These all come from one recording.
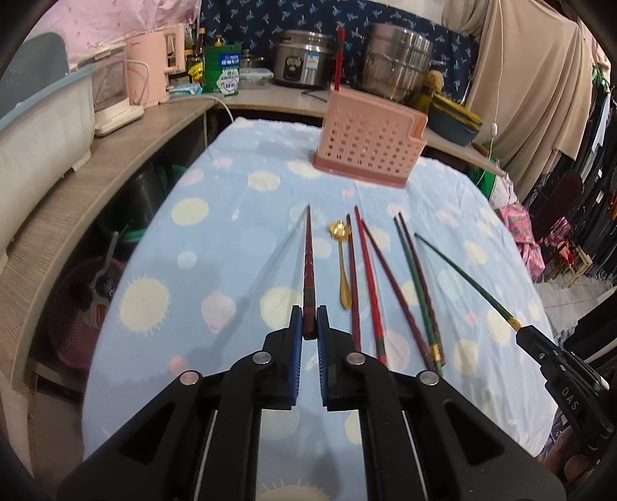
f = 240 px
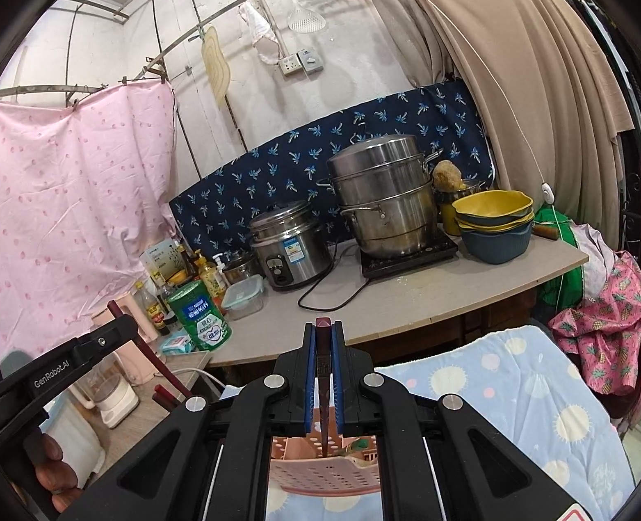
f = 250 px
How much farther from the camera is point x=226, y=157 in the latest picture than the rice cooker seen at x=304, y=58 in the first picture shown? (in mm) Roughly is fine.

400

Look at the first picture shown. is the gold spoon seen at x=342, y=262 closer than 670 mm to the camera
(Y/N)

Y

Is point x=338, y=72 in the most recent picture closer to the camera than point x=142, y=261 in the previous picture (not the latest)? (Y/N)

N

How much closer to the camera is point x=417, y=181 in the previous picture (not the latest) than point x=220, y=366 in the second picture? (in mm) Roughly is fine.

148

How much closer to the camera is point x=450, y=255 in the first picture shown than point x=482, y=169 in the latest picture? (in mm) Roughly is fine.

439

